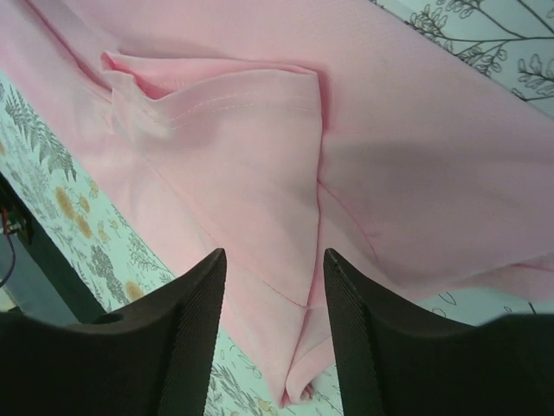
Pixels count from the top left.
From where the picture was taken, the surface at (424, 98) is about 0.13 metres away.
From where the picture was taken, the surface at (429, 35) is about 0.12 metres away.
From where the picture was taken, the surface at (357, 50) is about 0.14 metres away.
